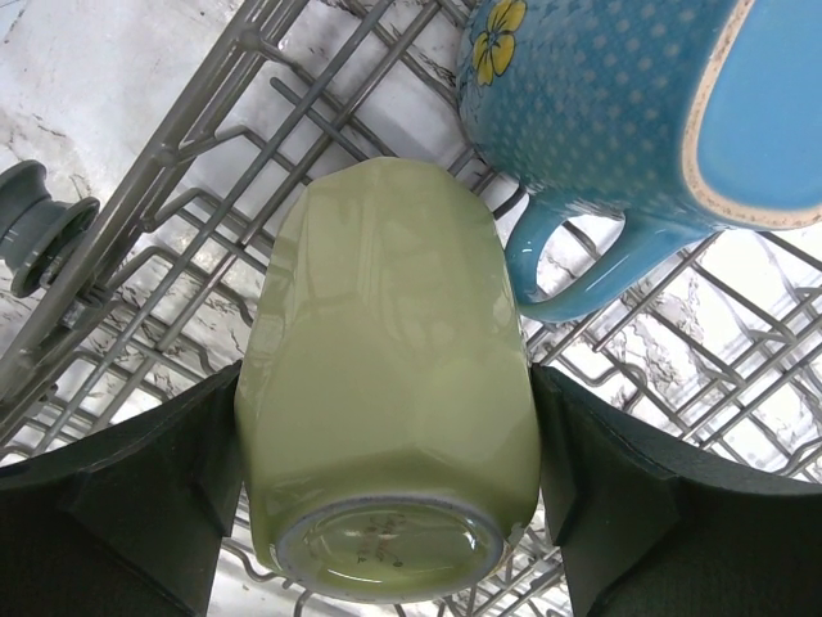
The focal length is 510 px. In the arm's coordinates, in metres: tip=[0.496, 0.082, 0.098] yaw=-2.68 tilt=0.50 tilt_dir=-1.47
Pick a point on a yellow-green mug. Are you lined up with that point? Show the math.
Yellow-green mug: at (389, 436)
Where the gripper would land: (392, 378)
Offset right in the image ~ -0.008 m
Offset up in the image ~ 0.018 m (measured in the arm's xy plane; from this camera angle, the point appears below the landing spot)
Image right, in the arm's axes = (cos(yaw), sin(yaw)) = (cos(-2.68), sin(-2.68)) = (-0.895, -0.445)
Image up, in the arm's axes = (-sin(yaw), cos(yaw)) = (0.445, -0.895)
Move = offset right * image right + offset up * image up = -0.008 * (-0.895, -0.445) + 0.018 * (0.445, -0.895) = (0.015, -0.013) m
New position = tip + move = (0.496, 0.082) + (0.015, -0.013) = (0.511, 0.069) m
Distance to move = sqrt(0.015**2 + (-0.013)**2) = 0.01985 m
Lined up (within 0.02 m)? 0.01985 < 0.02, so yes
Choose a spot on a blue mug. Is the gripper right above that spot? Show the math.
Blue mug: at (663, 115)
Where the gripper would land: (392, 378)
Offset right in the image ~ 0.046 m
Offset up in the image ~ 0.073 m
Image right, in the arm's axes = (cos(yaw), sin(yaw)) = (cos(-2.68), sin(-2.68)) = (-0.895, -0.445)
Image up, in the arm's axes = (-sin(yaw), cos(yaw)) = (0.445, -0.895)
Move = offset right * image right + offset up * image up = 0.046 * (-0.895, -0.445) + 0.073 * (0.445, -0.895) = (-0.009, -0.086) m
New position = tip + move = (0.496, 0.082) + (-0.009, -0.086) = (0.487, -0.004) m
Distance to move = sqrt((-0.009)**2 + (-0.086)**2) = 0.086 m
Lined up (within 0.02 m)? 0.086 >= 0.02, so no
